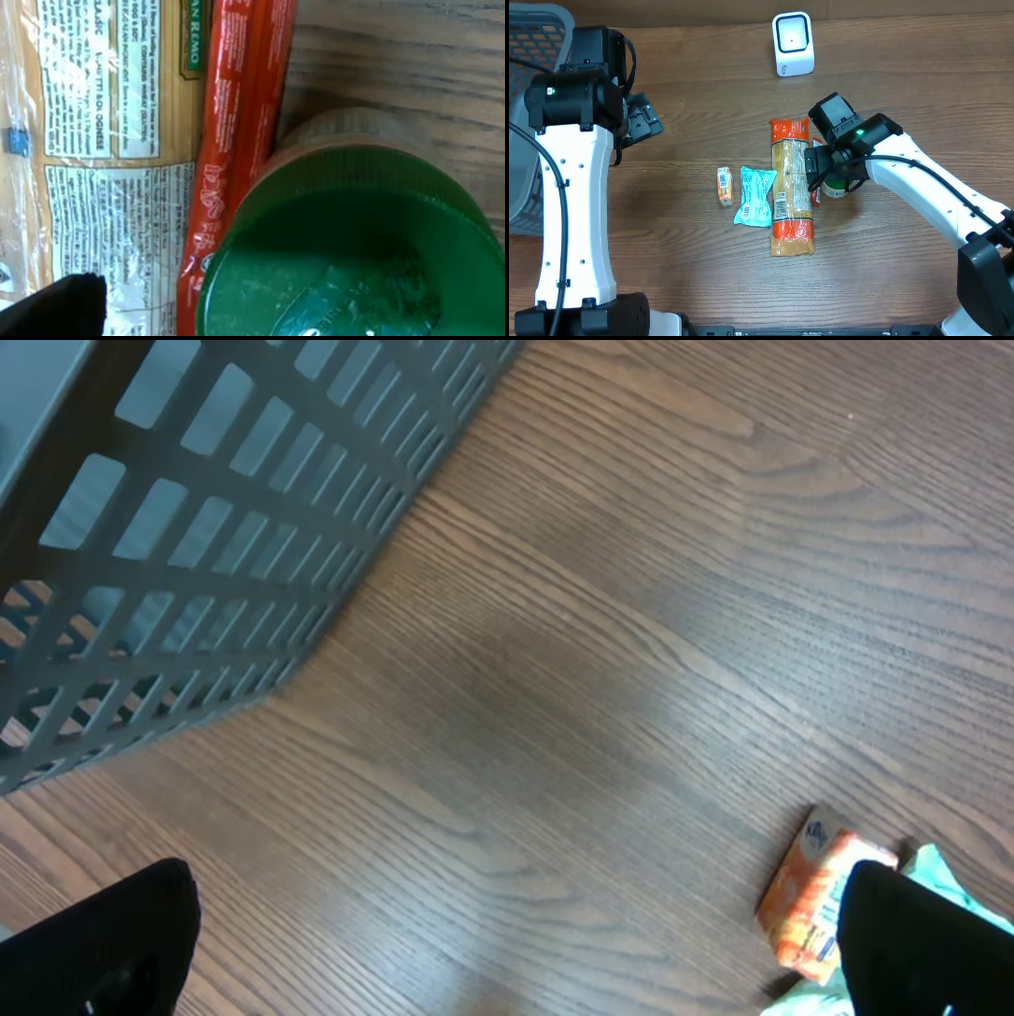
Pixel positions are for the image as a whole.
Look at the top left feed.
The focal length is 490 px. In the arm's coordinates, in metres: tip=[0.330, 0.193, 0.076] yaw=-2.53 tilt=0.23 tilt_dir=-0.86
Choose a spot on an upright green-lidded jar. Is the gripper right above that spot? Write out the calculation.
Upright green-lidded jar: at (362, 263)
Spot straight below the gripper: (325, 303)
Gap right in the picture ≈ 0.007 m
Gap up in the picture ≈ 0.008 m
Picture right, in the arm's axes = (cos(yaw), sin(yaw)) = (cos(-2.53), sin(-2.53)) = (-0.819, -0.574)
Picture up, in the arm's axes = (-sin(yaw), cos(yaw)) = (0.574, -0.819)
Move = gap right × picture right + gap up × picture up = 0.007 × (-0.819, -0.574) + 0.008 × (0.574, -0.819) = (-0.001, -0.011) m
Goal = tip + move = (0.330, 0.193) + (-0.001, -0.011) = (0.329, 0.182) m
Distance to move = √((-0.001)² + (-0.011)²) = 0.011 m
Lined up (within 0.02 m)? 0.011 < 0.02, so yes
